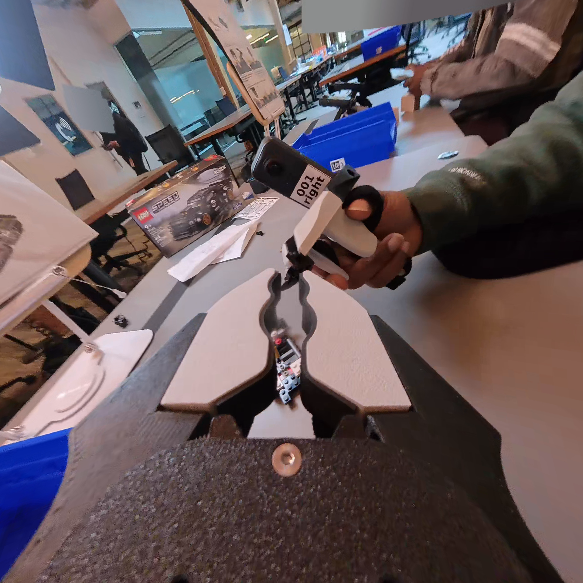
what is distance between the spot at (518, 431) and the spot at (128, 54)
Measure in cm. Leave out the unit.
706.3

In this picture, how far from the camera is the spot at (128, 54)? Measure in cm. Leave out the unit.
456.1

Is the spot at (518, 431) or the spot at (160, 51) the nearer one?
spot at (518, 431)

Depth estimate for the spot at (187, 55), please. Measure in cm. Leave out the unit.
492.4

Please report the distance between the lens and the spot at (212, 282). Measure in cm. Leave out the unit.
47.7

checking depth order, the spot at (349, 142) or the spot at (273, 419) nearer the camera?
spot at (273, 419)

